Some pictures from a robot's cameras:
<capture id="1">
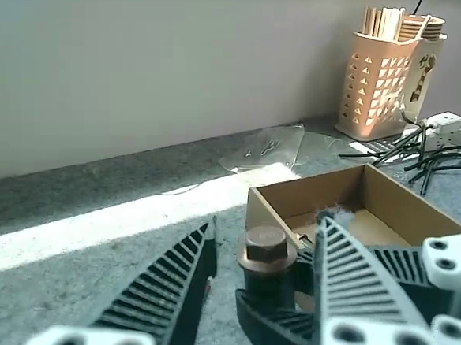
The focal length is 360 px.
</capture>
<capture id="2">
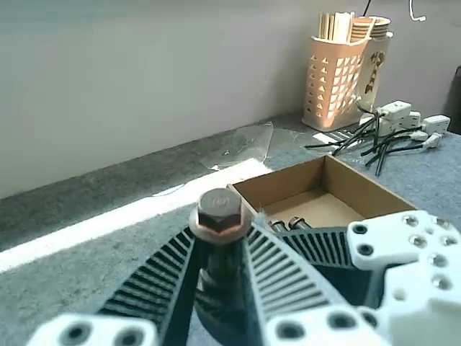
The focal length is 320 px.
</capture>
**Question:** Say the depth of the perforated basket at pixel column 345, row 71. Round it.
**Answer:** 22 inches.

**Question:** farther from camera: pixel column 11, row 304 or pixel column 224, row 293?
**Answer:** It would be pixel column 11, row 304.

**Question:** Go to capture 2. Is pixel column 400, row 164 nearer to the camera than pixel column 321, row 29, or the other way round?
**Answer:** Closer: pixel column 400, row 164

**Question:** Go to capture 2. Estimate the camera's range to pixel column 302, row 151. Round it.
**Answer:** Close to 22 inches.

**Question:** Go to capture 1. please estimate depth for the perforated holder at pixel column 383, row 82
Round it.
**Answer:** Depth: 21 inches.

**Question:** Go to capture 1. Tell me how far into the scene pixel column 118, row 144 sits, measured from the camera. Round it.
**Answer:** About 19 inches.

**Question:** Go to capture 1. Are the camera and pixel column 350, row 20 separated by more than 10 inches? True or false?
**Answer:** true

